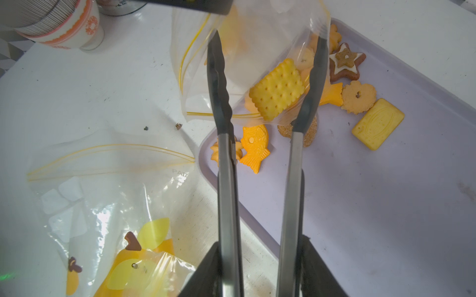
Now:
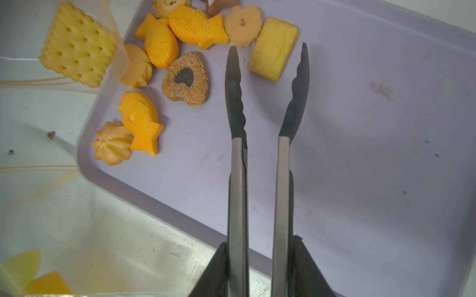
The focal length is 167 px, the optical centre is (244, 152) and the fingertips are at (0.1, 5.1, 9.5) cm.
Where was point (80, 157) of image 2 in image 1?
[200, 155]
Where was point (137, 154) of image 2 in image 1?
[243, 168]
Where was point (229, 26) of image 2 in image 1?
[346, 94]
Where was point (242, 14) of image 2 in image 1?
[359, 89]
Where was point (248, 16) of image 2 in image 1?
[363, 92]
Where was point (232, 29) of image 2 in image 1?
[347, 97]
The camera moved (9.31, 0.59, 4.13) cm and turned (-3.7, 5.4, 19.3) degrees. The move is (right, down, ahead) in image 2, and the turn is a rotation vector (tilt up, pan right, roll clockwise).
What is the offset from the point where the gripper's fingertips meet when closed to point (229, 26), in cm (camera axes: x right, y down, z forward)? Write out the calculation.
In image 1: (346, 94)
Lens distortion: small
Corrected for the turn = (346, 94) rotated by (3.7, -5.4, -19.3) degrees = (303, 57)
Parallax in x = 303 − 229 = 74 px
Pixels from centre = 303 − 244 = 59 px
Depth = (focal length × move right − pixels from centre × move ahead) ÷ parallax = (167 × 9.31 − 59 × 4.13) ÷ 74 = (1554.77 − 243.67) ÷ 74 = 1311.1 ÷ 74 = 17.7 cm
Right of the camera ≈ -1.6 cm
Down from the camera ≈ -12.5 cm
From the fingertips = (right, down, depth) − fingertips = (-1.6, -12.5, 17.7) − (0.1, 5.1, 9.5) = (-1.7, -17.6, 8.2) cm
Between the fingers? no
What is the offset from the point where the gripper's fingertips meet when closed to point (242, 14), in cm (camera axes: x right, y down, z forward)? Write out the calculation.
In image 1: (359, 89)
Lens distortion: small
Corrected for the turn = (359, 89) rotated by (3.7, -5.4, -19.3) degrees = (313, 49)
Parallax in x = 313 − 242 = 71 px
Pixels from centre = 313 − 244 = 69 px
Depth = (focal length × move right − pixels from centre × move ahead) ÷ parallax = (167 × 9.31 − 69 × 4.13) ÷ 71 = (1554.77 − 284.97) ÷ 71 = 1269.8 ÷ 71 = 17.9 cm
Right of the camera ≈ -0.3 cm
Down from the camera ≈ -13.9 cm
From the fingertips = (right, down, depth) − fingertips = (-0.3, -13.9, 17.9) − (0.1, 5.1, 9.5) = (-0.4, -19.0, 8.4) cm
Between the fingers? no
